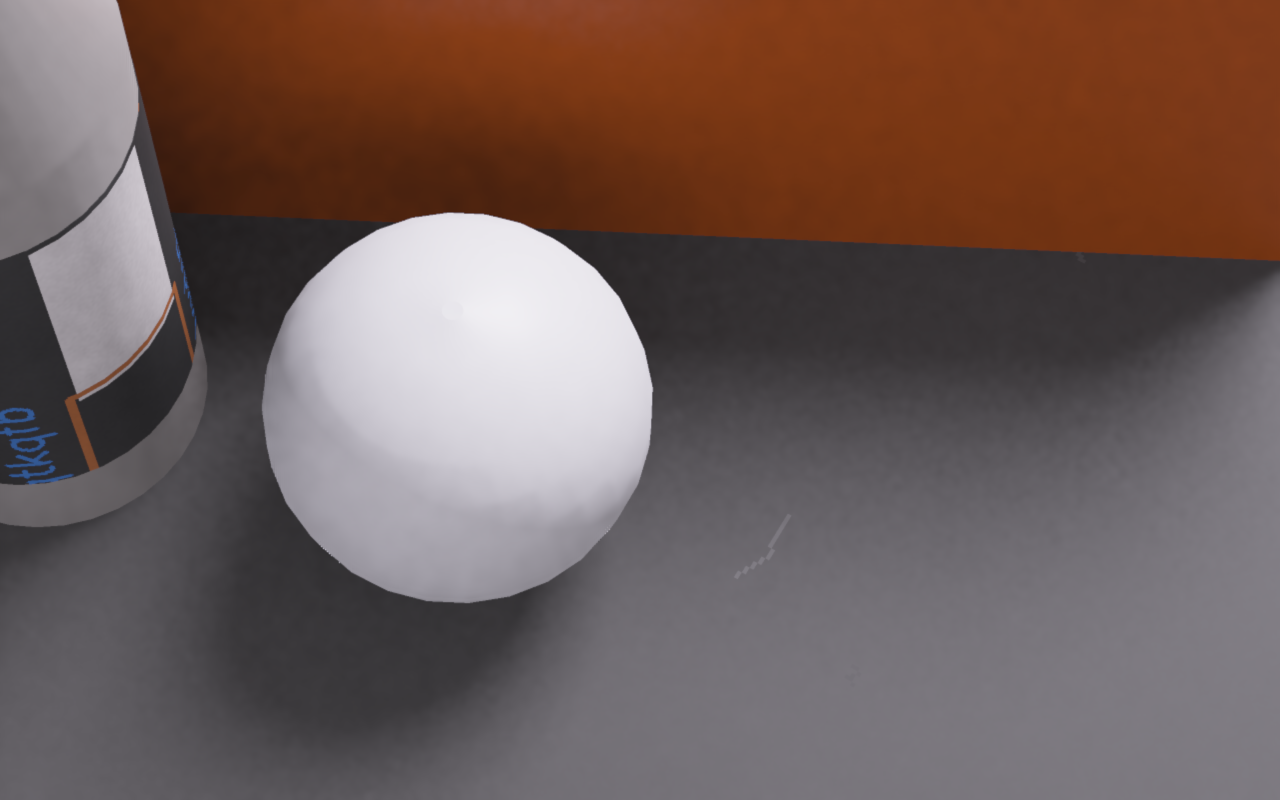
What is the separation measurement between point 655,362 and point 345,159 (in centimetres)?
5.9

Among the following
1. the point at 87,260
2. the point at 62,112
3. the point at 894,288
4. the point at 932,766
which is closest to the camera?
the point at 62,112

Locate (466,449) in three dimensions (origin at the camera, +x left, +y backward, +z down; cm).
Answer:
(2.3, -33.2, 0.7)

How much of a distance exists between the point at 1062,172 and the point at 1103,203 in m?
0.012

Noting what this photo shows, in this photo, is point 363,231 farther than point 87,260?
Yes

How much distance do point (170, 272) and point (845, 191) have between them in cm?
11.0

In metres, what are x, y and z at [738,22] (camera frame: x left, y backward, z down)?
(-0.014, -0.357, -0.055)

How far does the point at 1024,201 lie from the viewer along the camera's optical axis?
397mm

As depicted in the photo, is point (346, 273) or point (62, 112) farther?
point (346, 273)

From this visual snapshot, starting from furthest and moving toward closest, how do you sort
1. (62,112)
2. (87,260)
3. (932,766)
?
1. (932,766)
2. (87,260)
3. (62,112)

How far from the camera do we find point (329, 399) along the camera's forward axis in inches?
13.25

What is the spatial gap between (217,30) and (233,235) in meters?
0.051

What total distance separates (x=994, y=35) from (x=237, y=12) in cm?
11.0

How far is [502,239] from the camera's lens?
1.137 ft

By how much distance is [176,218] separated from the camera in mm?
407

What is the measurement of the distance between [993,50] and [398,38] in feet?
0.287

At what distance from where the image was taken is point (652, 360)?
15.65 inches

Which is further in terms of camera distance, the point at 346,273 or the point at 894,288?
the point at 894,288

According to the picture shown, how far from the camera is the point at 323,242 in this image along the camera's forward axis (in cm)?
40.6

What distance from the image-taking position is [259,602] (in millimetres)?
375

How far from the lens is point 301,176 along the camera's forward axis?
1.301ft

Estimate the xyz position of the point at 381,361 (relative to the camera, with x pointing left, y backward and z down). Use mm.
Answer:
(35, -334, -5)

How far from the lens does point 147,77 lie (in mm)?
374
